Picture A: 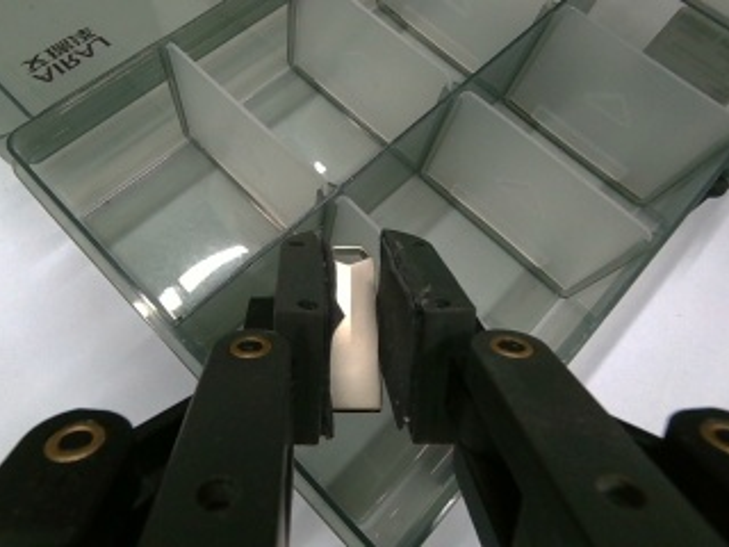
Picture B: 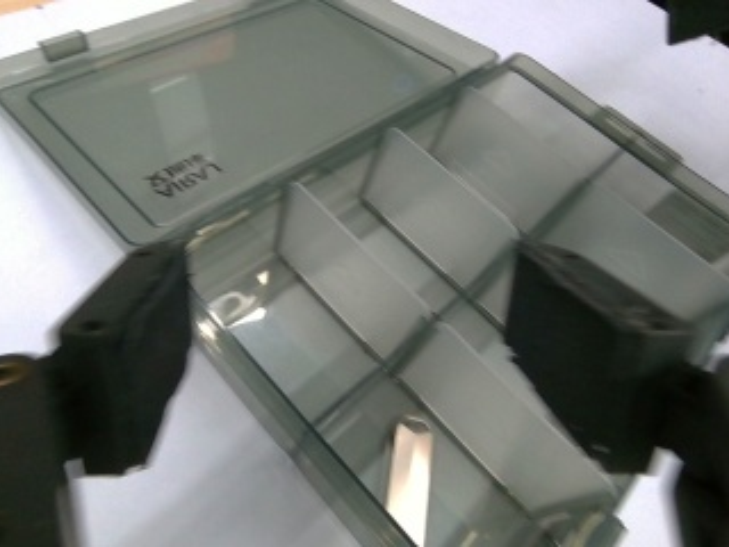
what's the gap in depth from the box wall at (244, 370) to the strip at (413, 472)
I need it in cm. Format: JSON {"answer_cm": 3.1}
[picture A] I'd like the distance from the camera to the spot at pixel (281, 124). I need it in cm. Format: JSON {"answer_cm": 17.4}
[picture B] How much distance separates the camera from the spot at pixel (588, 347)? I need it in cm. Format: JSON {"answer_cm": 8.3}
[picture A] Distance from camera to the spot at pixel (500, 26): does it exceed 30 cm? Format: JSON {"answer": false}
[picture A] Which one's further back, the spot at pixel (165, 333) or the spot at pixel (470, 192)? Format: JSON {"answer": "spot at pixel (470, 192)"}
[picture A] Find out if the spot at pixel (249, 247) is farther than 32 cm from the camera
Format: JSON {"answer": false}
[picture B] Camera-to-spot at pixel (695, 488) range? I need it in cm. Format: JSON {"answer_cm": 7.0}
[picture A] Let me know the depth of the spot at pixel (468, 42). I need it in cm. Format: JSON {"answer_cm": 18.2}
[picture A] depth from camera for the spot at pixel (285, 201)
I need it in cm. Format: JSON {"answer_cm": 14.2}
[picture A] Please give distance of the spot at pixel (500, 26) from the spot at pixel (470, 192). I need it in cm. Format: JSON {"answer_cm": 5.8}
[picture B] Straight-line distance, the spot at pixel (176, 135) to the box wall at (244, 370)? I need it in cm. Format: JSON {"answer_cm": 13.4}
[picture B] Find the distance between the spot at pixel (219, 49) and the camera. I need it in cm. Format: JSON {"answer_cm": 25.3}
